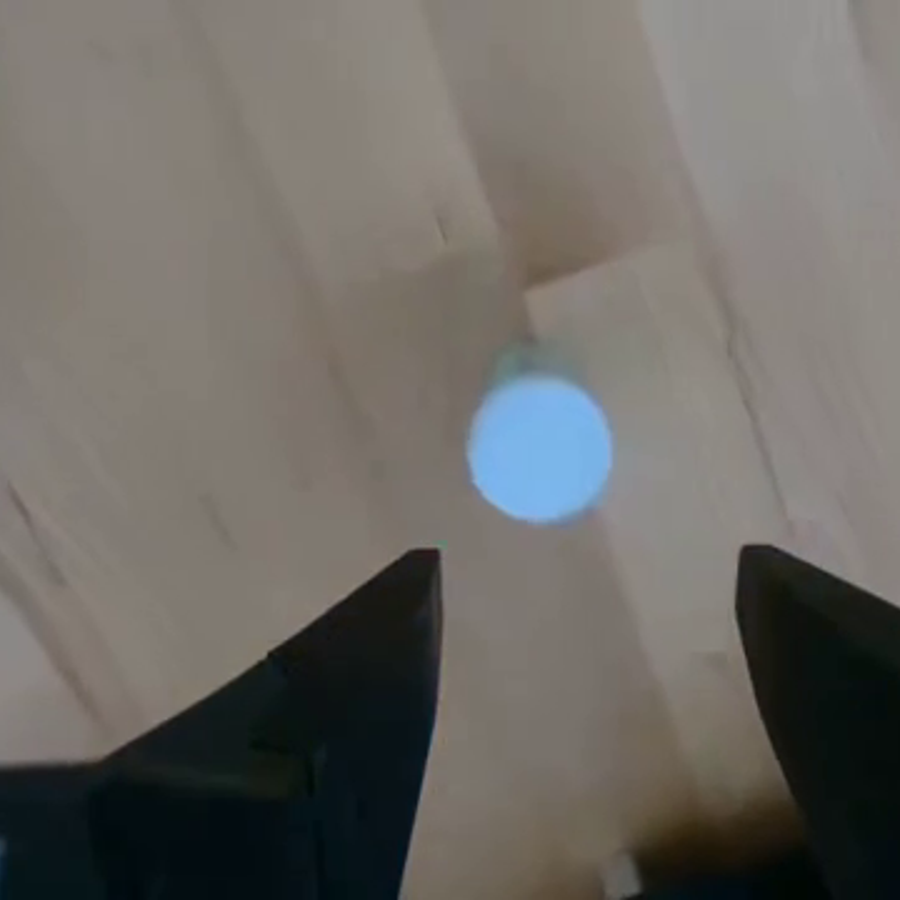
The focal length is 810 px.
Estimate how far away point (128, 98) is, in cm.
18.5
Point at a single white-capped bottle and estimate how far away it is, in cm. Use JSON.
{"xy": [541, 448], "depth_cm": 14.3}
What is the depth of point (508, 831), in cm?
24.3
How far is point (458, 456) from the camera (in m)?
0.21
